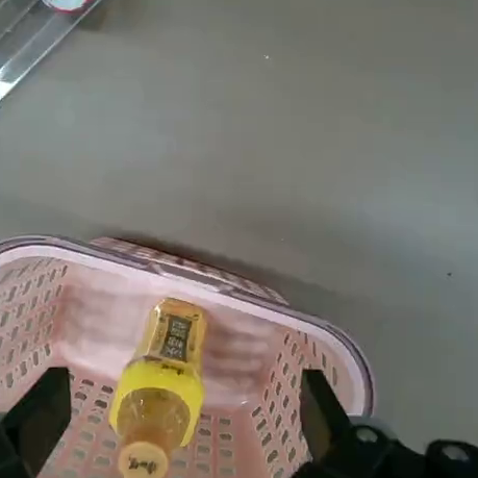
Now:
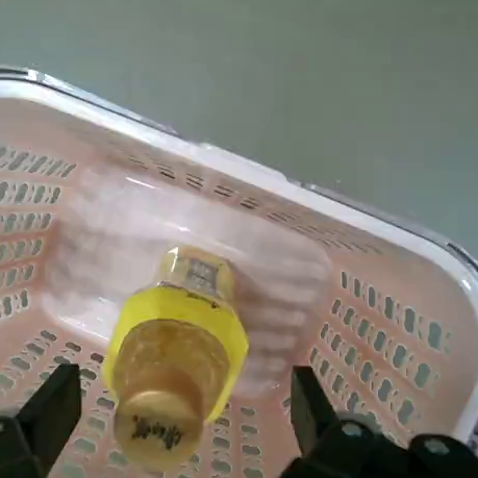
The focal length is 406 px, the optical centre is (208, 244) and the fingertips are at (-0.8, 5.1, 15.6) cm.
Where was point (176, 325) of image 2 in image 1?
[155, 391]
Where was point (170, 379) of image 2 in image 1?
[151, 432]
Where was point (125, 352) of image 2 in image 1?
[123, 410]
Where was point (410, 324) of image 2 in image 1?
[324, 363]
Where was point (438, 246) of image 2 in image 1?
[320, 327]
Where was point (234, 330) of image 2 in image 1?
[193, 387]
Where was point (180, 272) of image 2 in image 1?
[160, 337]
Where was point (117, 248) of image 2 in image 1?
[114, 302]
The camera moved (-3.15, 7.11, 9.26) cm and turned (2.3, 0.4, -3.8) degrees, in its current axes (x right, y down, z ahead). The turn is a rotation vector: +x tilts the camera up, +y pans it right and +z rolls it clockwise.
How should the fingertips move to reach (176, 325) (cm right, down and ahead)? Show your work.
Same point in image 1: (155, 391)
Lens distortion: small
With the camera's turn undone = (155, 391) rotated by (-2.3, -0.4, 3.8) degrees = (141, 406)
Disparity in y = 406 − 325 = 81 px
Pixels from centre = 406 − 244 = 162 px
Depth = (focal length × move down − pixels from centre × move ahead) / disparity = (406 × 7.11 − 162 × 9.26) / 81 = (2886.66 − 1500.12) / 81 = 1386.54 / 81 = 17.1 cm
Right of the camera = (x − centre x) × depth / focal length = (176 − 208) × 17.1 / 406 = -1.3 cm
Down from the camera = (y − centre y) × depth / focal length = (325 − 244) × 17.1 / 406 = 3.4 cm
From the fingertips = (right, down, depth) − fingertips = (-1.3, 3.4, 17.1) − (-0.8, 5.1, 15.6) = (-0.5, -1.7, 1.5) cm
Would closing now pinch that exact spot? no
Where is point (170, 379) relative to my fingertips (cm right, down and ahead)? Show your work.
Same point in image 1: (151, 432)
Lens distortion: small
With the camera's turn undone = (151, 432) rotated by (-2.3, -0.4, 3.8) degrees = (134, 448)
Disparity in y = 448 − 379 = 69 px
Pixels from centre = 448 − 244 = 204 px
Depth = (focal length × move down − pixels from centre × move ahead) / disparity = (406 × 7.11 − 204 × 9.26) / 69 = (2886.66 − 1889.04) / 69 = 997.62 / 69 = 14.5 cm
Right of the camera = (x − centre x) × depth / focal length = (170 − 208) × 14.5 / 406 = -1.4 cm
Down from the camera = (y − centre y) × depth / focal length = (379 − 244) × 14.5 / 406 = 4.8 cm
From the fingertips = (right, down, depth) − fingertips = (-1.4, 4.8, 14.5) − (-0.8, 5.1, 15.6) = (-0.6, -0.3, -1.1) cm
Would closing now pinch that exact spot? yes
